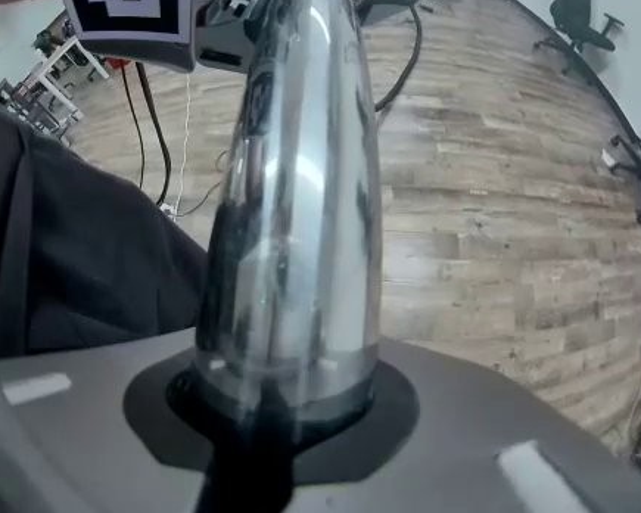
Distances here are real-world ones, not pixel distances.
Query: I'd like to know the distance between the spot at pixel (153, 151) and the spot at pixel (183, 134).
Result: That's roughly 23.8 cm.
Query: Tell me the distance from the viewpoint to the spot at pixel (426, 92).
Result: It's roughly 102.8 cm from the lens.
Query: nearer the camera? the spot at pixel (97, 75) or the spot at pixel (205, 156)
Result: Closer: the spot at pixel (205, 156)
